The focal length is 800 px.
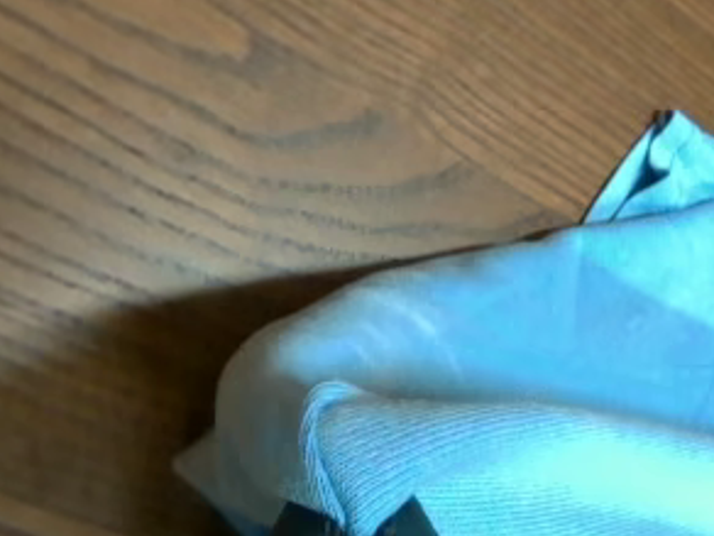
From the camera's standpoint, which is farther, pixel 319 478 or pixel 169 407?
pixel 169 407

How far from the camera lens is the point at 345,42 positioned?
0.21 meters

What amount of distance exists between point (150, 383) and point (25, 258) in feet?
0.13

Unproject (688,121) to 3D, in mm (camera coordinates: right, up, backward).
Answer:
(108, 48, -257)

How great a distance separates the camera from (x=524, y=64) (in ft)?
0.77

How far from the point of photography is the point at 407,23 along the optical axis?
0.719ft

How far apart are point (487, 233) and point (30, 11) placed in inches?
5.13

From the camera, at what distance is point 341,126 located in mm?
209

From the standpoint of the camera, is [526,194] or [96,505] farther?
[526,194]

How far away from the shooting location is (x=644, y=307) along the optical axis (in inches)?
9.64

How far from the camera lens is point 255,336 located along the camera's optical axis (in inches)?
7.27

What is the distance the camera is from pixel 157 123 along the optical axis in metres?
0.19

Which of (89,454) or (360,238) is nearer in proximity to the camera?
(89,454)

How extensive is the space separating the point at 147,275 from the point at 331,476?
4.17 inches

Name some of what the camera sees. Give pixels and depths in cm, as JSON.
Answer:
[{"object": "blue cloth", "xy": [651, 458], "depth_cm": 21.3}]

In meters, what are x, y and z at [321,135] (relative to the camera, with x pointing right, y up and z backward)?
(-0.009, 0.034, -0.206)

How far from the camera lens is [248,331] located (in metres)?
0.19
